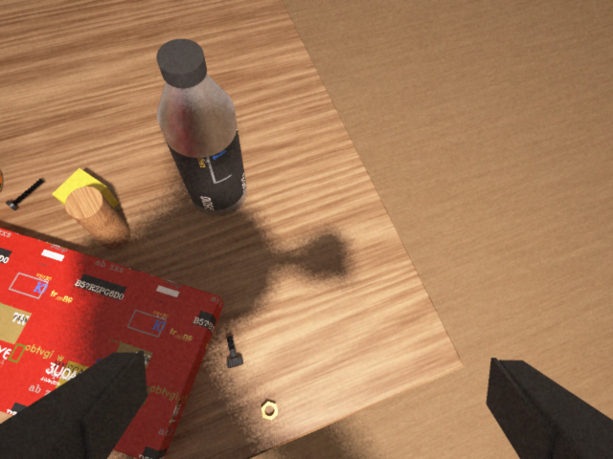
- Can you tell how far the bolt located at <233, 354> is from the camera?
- ~372 mm
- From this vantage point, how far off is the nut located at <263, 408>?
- ~359 mm
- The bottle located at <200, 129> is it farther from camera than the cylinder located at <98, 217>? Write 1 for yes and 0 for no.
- 0
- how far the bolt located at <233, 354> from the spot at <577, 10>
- ~2153 mm
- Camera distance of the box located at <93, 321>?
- ~355 mm
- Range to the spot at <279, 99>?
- ~494 mm
